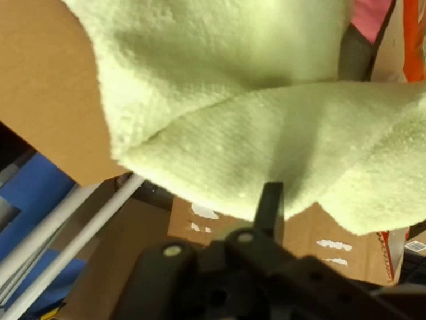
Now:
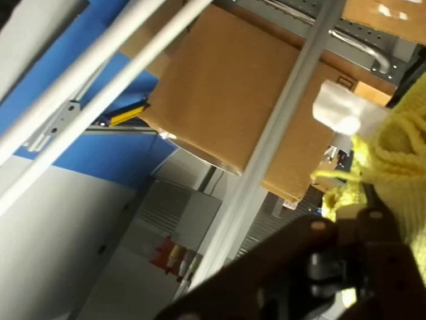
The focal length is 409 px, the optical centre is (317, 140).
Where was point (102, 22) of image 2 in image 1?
[32, 223]
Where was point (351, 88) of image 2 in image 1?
hidden
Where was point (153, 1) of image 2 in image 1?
[65, 210]
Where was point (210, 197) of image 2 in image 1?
out of view
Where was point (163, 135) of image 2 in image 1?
out of view
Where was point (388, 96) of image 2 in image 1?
hidden
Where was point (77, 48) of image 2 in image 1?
[6, 253]
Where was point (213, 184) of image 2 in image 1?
out of view
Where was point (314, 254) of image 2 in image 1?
on the gripper
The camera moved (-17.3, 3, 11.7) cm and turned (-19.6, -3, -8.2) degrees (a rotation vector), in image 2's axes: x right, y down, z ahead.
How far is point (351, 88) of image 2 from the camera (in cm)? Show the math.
Same point in image 1: hidden, so can't triangulate
Depth: about 96.9 cm
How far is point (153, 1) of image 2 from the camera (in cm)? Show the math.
Same point in image 1: (65, 210)
Lens distortion: small
Corrected for the turn = (65, 210) rotated by (19.6, 3, 8.2) degrees = (93, 34)
Parallax in x = 93 - 153 = -60 px
Pixels from centre = 93 - 317 = -224 px
Depth = (focal length * move right - pixels from centre * move ahead) / parallax = (409 * (-17.3) - (-224) * 11.7) / (-60) = (-7075.7 - (-2620.8)) / (-60) = -4454.9 / (-60) = 74.2 cm
